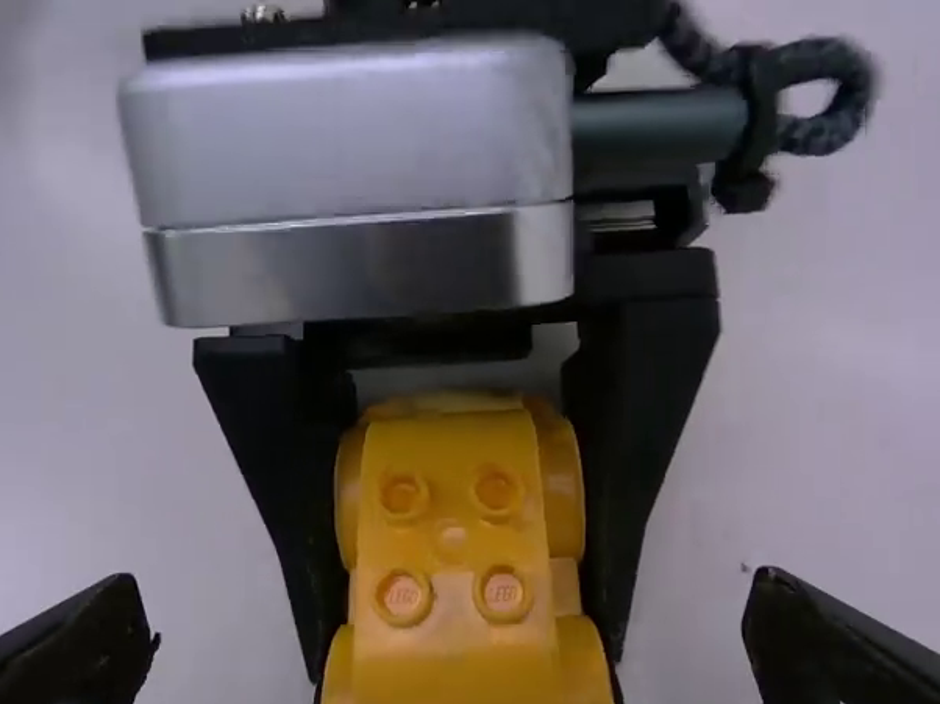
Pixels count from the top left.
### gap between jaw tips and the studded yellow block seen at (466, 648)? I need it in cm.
roughly 1.0 centimetres

